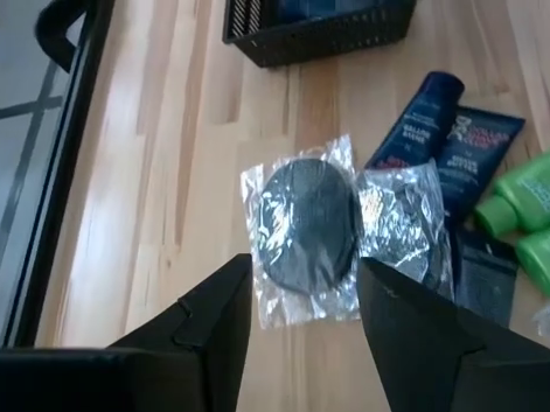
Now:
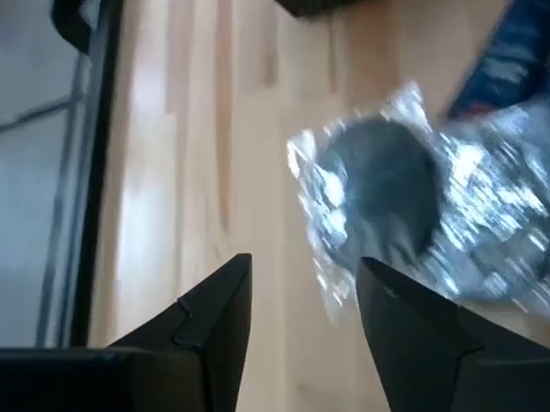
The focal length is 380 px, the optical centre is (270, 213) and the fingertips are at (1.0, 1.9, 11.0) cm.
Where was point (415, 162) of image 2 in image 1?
[341, 199]
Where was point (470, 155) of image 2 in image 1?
[382, 198]
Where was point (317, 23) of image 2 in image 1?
[276, 75]
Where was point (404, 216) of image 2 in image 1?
[329, 243]
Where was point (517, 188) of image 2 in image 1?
[413, 228]
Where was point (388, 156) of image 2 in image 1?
[320, 192]
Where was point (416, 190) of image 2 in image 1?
[339, 222]
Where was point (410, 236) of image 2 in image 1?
[332, 261]
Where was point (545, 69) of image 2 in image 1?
[445, 136]
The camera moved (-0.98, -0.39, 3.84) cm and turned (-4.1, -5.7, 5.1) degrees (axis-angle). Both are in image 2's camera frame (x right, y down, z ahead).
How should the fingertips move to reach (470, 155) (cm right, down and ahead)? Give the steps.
Match in image 1: (382, 198)
Lens distortion: small
Without the rotation = (382, 198) rotated by (4.1, 5.7, -5.1) degrees = (422, 158)
Parallax in x = 422 − 470 = -48 px
Pixels from centre = 422 − 270 = 152 px
Depth = (focal length × move right − pixels from centre × move ahead) ÷ parallax = (380 × (-0.98) − 152 × 3.84) ÷ (-48) = (-372.4 − 583.68) ÷ (-48) = -956.08 ÷ (-48) = 19.9 cm
Right of the camera = (x − centre x) × depth ÷ focal length = (470 − 270) × 19.9 ÷ 380 = 10.5 cm
Down from the camera = (y − centre y) × depth ÷ focal length = (155 − 213) × 19.9 ÷ 380 = -3.0 cm
From the fingertips = (right, down, depth) − fingertips = (10.5, -3.0, 19.9) − (1.0, 1.9, 11.0) = (9.5, -4.9, 8.9) cm
Between the fingers? no
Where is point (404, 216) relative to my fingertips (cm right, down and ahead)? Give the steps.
Match in image 1: (329, 243)
Lens distortion: small
Without the rotation = (329, 243) rotated by (4.1, 5.7, -5.1) degrees = (369, 209)
Parallax in x = 369 − 404 = -35 px
Pixels from centre = 369 − 270 = 99 px
Depth = (focal length × move right − pixels from centre × move ahead) ÷ parallax = (380 × (-0.98) − 99 × 3.84) ÷ (-35) = (-372.4 − 380.16) ÷ (-35) = -752.56 ÷ (-35) = 21.5 cm
Right of the camera = (x − centre x) × depth ÷ focal length = (404 − 270) × 21.5 ÷ 380 = 7.6 cm
Down from the camera = (y − centre y) × depth ÷ focal length = (216 − 213) × 21.5 ÷ 380 = 0.2 cm
From the fingertips = (right, down, depth) − fingertips = (7.6, 0.2, 21.5) − (1.0, 1.9, 11.0) = (6.6, -1.7, 10.5) cm
Between the fingers? no
